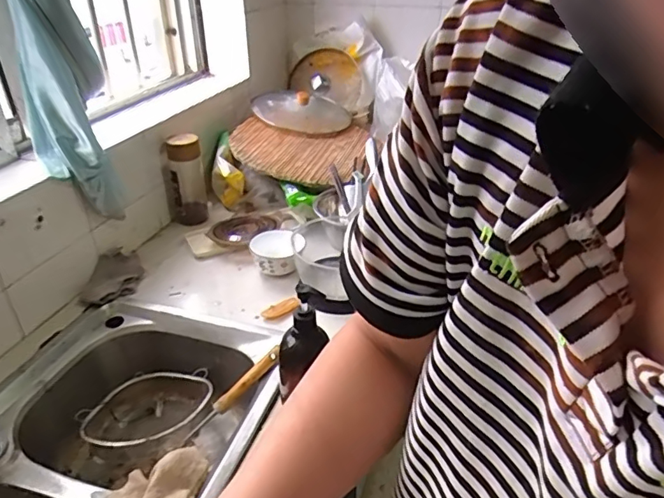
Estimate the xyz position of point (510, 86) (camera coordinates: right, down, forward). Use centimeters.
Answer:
(8.3, -7.6, 23.7)

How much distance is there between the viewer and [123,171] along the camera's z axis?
1.045m

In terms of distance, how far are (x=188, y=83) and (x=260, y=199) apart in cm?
43.4

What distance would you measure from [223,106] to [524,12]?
1209mm

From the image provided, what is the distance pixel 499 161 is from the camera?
0.816 ft

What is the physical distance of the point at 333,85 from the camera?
1.577m

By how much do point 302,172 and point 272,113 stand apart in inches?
11.78

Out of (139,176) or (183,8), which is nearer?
(139,176)

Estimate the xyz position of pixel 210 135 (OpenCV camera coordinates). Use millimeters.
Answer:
(-314, -292, 1314)

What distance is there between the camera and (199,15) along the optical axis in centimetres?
138.8

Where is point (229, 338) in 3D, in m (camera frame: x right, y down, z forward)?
(-0.175, 0.153, 0.868)

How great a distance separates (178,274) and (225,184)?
0.312 metres

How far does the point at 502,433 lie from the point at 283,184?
0.949m

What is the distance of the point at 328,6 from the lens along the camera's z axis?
5.126 feet

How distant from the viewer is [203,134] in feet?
4.234

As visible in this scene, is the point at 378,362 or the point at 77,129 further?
the point at 77,129

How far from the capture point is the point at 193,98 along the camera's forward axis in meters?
1.444

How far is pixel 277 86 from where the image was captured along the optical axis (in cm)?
159.5

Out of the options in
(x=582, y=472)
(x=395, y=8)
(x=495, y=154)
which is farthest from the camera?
(x=395, y=8)

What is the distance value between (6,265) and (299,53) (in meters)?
1.117

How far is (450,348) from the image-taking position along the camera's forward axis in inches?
10.84

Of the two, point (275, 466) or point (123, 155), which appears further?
point (123, 155)

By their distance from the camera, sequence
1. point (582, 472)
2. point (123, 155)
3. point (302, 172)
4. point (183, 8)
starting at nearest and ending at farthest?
1. point (582, 472)
2. point (123, 155)
3. point (302, 172)
4. point (183, 8)
